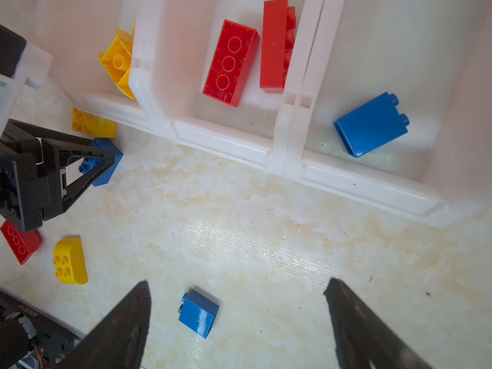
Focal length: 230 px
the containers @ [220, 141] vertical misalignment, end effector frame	0.5 inches up
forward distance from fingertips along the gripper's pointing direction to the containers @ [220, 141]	4.9 inches
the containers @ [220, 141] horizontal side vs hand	left
